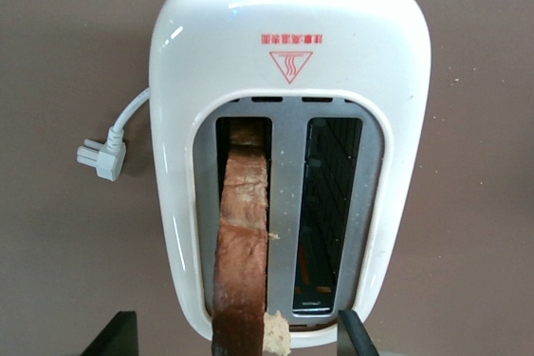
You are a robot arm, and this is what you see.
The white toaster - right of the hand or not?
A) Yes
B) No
A) Yes
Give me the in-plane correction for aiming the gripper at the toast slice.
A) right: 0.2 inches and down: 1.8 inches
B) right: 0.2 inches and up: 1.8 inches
B) right: 0.2 inches and up: 1.8 inches
